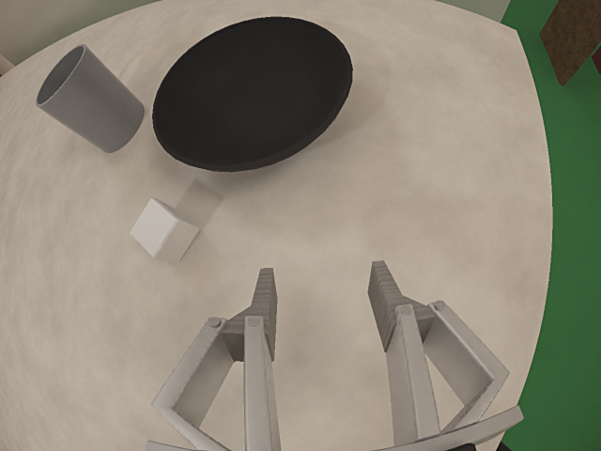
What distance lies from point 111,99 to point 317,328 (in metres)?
0.29

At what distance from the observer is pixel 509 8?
1.03 meters

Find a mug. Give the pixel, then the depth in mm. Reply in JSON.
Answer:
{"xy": [90, 101], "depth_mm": 187}

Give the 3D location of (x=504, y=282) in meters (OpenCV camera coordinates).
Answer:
(0.171, 0.047, 0.178)

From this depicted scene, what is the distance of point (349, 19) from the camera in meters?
0.26

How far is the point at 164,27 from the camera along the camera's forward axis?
0.32 meters

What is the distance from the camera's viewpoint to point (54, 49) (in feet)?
1.39

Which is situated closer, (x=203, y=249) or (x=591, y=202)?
(x=203, y=249)

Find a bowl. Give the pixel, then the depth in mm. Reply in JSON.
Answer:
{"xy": [252, 94], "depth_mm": 244}

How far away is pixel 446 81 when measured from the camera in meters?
0.23

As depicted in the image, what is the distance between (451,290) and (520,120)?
0.20 meters

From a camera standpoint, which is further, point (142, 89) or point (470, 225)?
point (142, 89)

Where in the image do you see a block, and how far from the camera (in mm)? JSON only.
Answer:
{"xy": [163, 231], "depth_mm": 186}

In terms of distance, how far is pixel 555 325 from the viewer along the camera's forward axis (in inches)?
25.81

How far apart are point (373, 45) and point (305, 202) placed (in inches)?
7.88

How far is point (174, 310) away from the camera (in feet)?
0.68

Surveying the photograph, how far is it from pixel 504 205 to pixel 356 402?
20.7 centimetres

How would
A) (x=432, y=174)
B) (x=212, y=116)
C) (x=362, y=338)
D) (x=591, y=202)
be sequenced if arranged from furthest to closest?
(x=591, y=202)
(x=212, y=116)
(x=432, y=174)
(x=362, y=338)

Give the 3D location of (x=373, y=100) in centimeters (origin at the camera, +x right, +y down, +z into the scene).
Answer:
(6.9, -11.8, 23.0)

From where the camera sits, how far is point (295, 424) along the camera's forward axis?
17.5 centimetres
